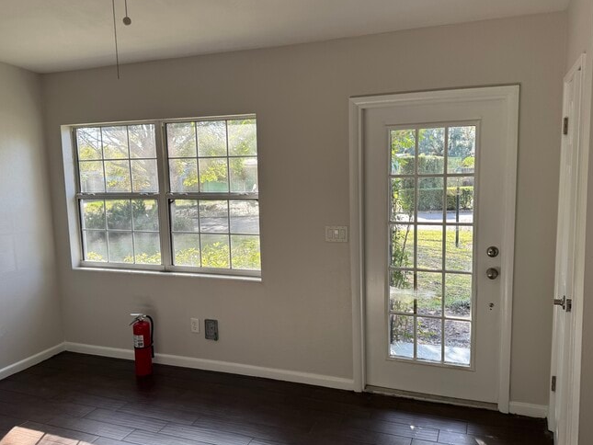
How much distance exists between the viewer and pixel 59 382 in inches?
141

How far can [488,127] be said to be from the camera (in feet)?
9.54

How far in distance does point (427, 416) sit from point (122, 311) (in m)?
2.54

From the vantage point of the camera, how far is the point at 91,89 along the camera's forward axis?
12.6 ft

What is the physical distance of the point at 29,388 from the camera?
3.46m

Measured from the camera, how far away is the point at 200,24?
9.25 feet

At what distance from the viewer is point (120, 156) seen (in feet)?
13.0

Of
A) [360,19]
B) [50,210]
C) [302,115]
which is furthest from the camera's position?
[50,210]

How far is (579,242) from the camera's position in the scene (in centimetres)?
193

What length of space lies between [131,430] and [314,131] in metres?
2.24

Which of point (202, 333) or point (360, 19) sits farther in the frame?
point (202, 333)

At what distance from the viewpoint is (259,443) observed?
270 cm

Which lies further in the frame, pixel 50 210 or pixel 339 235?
pixel 50 210

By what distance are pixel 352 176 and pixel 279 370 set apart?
1545 mm

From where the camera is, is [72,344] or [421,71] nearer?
[421,71]

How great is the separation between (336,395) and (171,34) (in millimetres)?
2623

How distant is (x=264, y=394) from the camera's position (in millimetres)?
3310

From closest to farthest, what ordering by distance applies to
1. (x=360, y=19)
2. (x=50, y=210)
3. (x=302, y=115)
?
(x=360, y=19) → (x=302, y=115) → (x=50, y=210)

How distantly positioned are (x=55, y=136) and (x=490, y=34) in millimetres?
3414

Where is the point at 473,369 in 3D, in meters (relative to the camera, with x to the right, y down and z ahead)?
(1.15, 0.95, 3.10)

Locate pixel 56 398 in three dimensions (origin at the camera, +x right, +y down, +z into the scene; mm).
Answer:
(-1697, 1245, 3308)

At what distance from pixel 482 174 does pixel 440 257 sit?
0.58 metres

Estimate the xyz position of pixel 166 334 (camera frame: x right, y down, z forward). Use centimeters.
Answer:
(-106, 91, 385)
